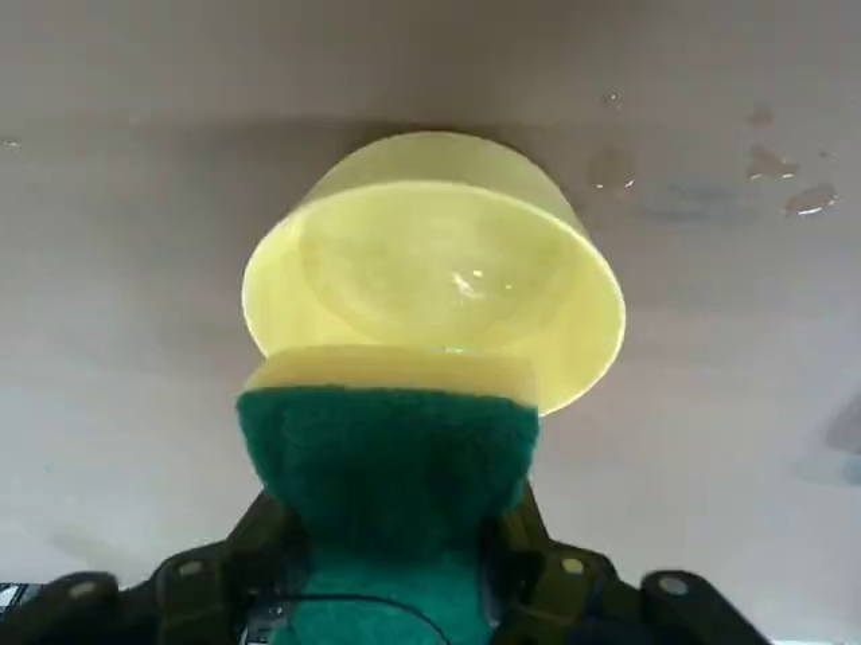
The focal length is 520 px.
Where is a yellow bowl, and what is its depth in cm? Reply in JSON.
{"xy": [437, 241], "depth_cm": 18.5}
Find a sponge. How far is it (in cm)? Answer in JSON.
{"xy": [393, 446], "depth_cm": 11.1}
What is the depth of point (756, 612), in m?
0.56
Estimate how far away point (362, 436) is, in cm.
11.1
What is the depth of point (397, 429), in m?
0.11
